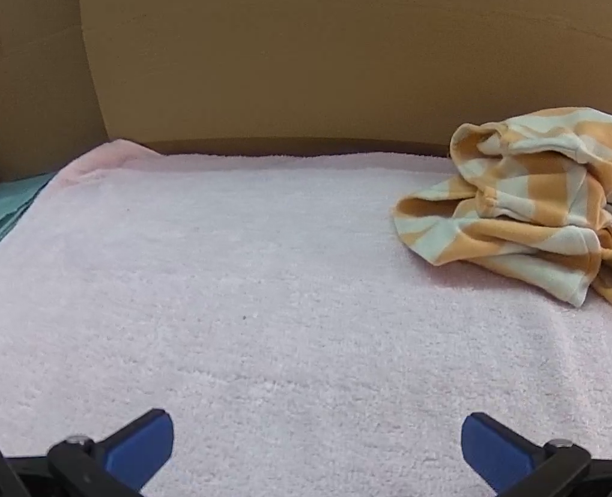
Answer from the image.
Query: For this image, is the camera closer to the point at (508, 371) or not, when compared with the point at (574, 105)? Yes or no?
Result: Yes
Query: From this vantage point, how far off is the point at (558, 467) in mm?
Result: ~76 mm
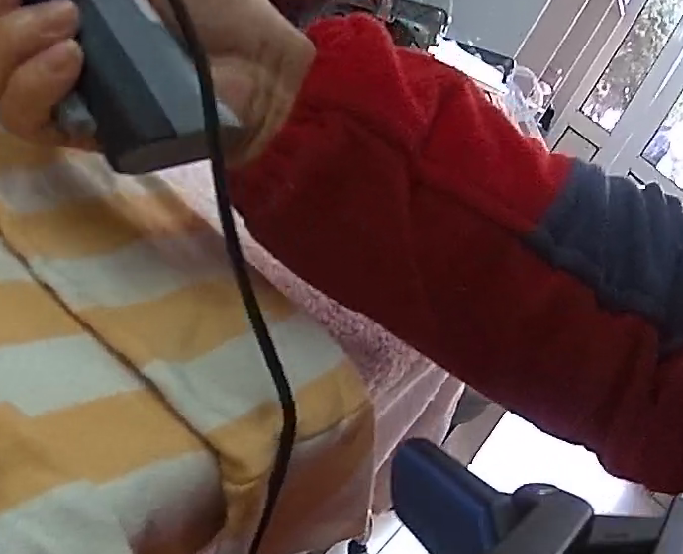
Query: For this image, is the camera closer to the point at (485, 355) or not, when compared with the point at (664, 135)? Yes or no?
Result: Yes
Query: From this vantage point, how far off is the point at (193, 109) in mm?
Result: ~200 mm
